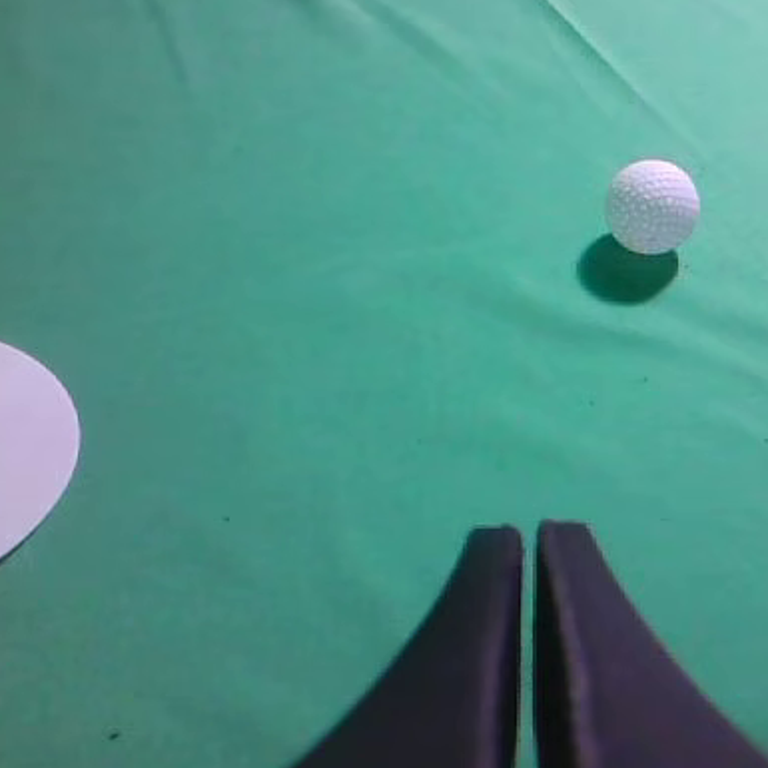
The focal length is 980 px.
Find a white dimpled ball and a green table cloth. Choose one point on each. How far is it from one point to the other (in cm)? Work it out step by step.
White dimpled ball: pixel (651, 204), depth ≈ 40.0 cm
Green table cloth: pixel (270, 184), depth ≈ 45.3 cm
Offset in the image plane ≈ 16.9 cm
Depth offset = 45.3 - 40.0 = 5.3 cm
Distance = √(offset in the image plane² + depth offset²) = √(16.9² + 5.3²) = 17.7 cm
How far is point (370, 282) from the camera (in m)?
0.406
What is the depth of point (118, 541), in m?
0.308
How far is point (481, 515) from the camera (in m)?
0.323
